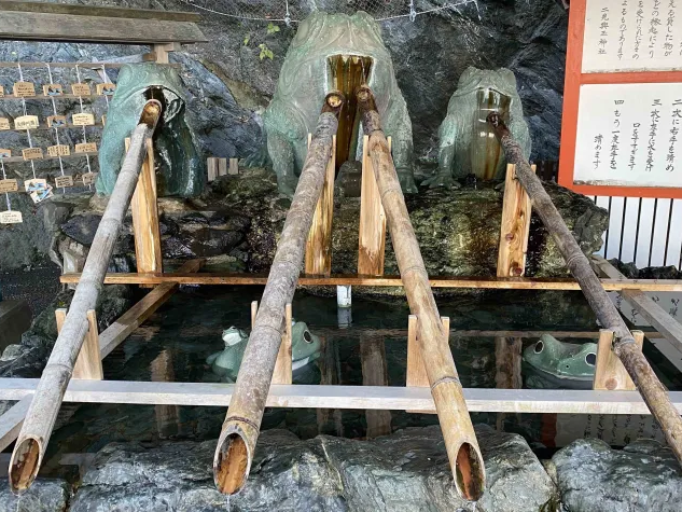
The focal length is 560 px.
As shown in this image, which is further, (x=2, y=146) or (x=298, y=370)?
(x=2, y=146)

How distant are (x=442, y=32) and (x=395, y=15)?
0.89 metres

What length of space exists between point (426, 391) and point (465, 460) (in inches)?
26.1

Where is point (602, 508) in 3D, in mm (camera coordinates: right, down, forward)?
(1061, 1022, 2229)

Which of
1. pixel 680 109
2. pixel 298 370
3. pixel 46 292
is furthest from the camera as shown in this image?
pixel 46 292

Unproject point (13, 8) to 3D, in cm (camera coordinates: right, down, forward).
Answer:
(-273, -207, 471)

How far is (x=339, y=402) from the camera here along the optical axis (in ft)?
8.41

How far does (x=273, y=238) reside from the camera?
16.1ft

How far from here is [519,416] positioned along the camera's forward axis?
3.16 meters

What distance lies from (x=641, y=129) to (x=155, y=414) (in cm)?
538

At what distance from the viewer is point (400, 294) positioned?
4.91 meters

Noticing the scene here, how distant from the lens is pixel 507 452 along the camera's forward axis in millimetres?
2345

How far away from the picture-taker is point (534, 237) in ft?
15.4

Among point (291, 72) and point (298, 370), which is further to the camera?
point (291, 72)

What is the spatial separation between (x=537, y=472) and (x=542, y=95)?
345 inches

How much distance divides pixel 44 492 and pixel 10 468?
1.04 feet

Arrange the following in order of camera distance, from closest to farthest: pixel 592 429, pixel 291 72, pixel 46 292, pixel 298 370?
pixel 592 429 < pixel 298 370 < pixel 291 72 < pixel 46 292

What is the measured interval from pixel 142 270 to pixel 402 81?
285 inches

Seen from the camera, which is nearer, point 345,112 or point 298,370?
point 298,370

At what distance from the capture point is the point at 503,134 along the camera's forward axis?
4566 mm

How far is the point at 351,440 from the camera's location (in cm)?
261

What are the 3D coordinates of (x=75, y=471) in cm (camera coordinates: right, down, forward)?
(-127, 103, 270)

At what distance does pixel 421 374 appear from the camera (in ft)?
8.52
